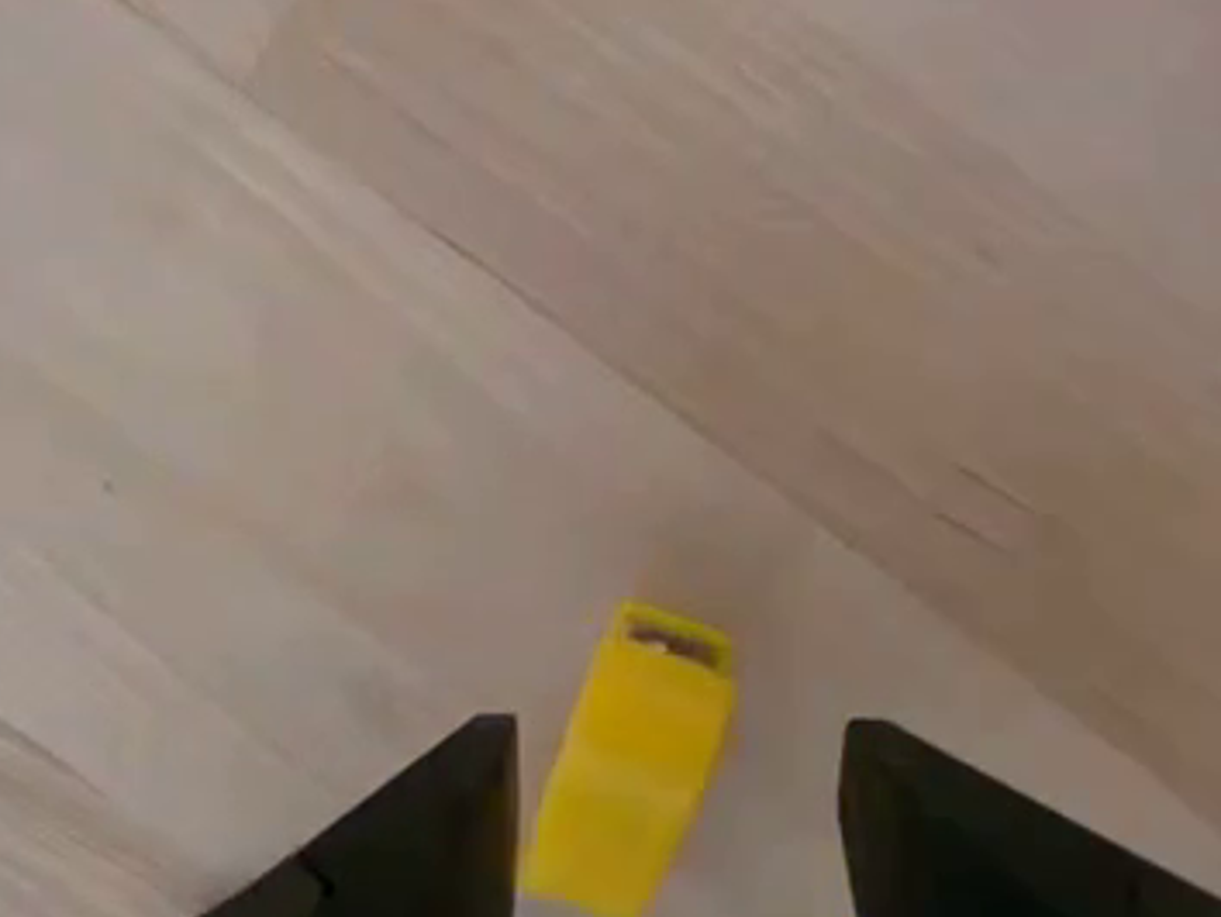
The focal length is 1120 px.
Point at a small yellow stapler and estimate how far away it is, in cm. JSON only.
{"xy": [629, 763], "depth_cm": 12.9}
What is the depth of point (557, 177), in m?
0.14
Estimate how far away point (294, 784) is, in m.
0.16
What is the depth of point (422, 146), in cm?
13.8
